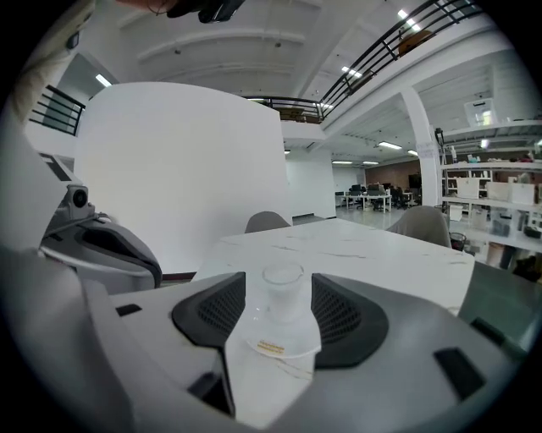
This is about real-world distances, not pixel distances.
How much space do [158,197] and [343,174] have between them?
6089 mm

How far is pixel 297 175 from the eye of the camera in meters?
4.464

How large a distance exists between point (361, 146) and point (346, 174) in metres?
1.504

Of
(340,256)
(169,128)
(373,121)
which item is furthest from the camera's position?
(373,121)

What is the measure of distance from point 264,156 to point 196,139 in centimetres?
80.0

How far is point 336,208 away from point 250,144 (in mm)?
5255

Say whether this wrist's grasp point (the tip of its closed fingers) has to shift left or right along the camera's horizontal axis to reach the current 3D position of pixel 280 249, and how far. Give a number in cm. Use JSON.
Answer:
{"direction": "right", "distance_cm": 3.2}

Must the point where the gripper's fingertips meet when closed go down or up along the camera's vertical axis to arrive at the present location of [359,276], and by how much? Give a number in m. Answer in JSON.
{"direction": "down", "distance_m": 0.084}

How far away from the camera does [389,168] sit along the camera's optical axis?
4292 millimetres

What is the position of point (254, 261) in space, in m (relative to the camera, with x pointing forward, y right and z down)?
(0.366, -0.057, 0.143)

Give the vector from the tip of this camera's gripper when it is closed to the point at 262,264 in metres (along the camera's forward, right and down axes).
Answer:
(0.240, -0.023, 0.089)

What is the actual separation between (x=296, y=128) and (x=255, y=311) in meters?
3.742

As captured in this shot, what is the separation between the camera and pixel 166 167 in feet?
3.543

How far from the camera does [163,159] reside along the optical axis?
106.5 centimetres

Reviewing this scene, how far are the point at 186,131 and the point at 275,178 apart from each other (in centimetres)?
116.1

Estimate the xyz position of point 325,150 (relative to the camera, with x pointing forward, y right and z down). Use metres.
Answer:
(4.527, 2.041, -2.478)

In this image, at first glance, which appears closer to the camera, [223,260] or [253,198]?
[223,260]

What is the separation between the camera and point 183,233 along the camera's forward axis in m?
1.169

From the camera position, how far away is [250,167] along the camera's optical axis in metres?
1.352

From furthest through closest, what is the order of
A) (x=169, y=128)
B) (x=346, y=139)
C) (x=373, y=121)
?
(x=346, y=139) > (x=373, y=121) > (x=169, y=128)

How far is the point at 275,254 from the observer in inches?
15.60

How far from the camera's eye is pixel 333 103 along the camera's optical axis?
2.726m

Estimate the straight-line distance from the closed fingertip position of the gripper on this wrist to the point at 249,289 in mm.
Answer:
181

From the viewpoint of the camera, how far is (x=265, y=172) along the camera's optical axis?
140.7 cm

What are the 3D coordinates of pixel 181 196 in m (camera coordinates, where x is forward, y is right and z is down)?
(1.150, -0.948, -0.179)

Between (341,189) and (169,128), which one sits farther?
(341,189)

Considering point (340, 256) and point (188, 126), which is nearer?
point (340, 256)
